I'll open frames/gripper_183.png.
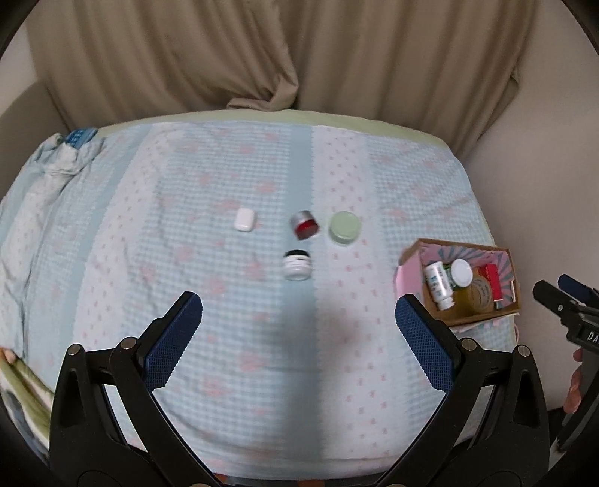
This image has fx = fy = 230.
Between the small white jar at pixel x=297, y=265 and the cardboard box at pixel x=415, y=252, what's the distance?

0.25 meters

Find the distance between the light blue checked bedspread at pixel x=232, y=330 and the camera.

0.41 meters

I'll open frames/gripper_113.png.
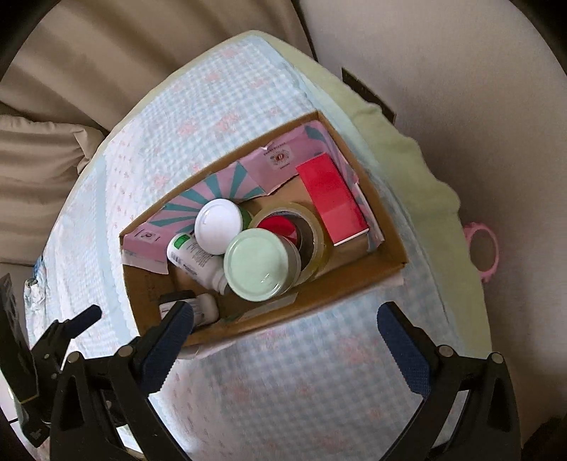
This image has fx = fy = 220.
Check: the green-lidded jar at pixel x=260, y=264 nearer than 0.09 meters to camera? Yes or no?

No

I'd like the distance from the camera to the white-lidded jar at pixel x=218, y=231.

0.25 meters

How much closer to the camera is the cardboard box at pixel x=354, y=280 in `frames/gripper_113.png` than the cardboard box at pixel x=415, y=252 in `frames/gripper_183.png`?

0.27 meters

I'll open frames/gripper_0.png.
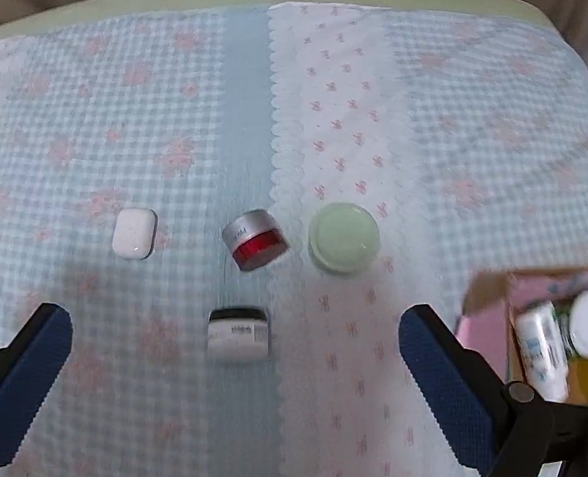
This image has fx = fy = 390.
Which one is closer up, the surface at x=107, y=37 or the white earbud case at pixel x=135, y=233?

The white earbud case at pixel x=135, y=233

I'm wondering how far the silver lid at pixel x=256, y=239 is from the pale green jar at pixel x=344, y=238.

0.08 meters

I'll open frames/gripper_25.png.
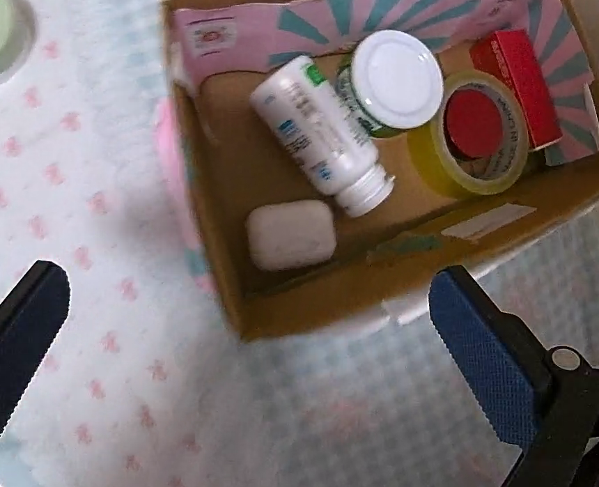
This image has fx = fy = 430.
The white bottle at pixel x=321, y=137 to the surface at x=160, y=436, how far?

0.25 meters

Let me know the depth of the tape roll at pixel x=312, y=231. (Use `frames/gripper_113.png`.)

0.24 meters

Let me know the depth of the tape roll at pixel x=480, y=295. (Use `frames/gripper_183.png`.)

0.45 meters

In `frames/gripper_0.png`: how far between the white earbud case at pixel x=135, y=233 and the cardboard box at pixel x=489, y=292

0.40 meters

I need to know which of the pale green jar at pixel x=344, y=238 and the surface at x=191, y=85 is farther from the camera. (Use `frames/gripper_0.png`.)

The surface at x=191, y=85

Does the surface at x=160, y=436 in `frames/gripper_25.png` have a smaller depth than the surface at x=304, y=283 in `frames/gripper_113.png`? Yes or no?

No

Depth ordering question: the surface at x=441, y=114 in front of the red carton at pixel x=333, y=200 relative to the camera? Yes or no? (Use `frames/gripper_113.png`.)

No

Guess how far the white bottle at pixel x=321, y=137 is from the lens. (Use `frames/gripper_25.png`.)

0.27 meters

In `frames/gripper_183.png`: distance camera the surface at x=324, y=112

0.86 meters

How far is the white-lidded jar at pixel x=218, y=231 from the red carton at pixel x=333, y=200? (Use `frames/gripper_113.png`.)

0.14 meters

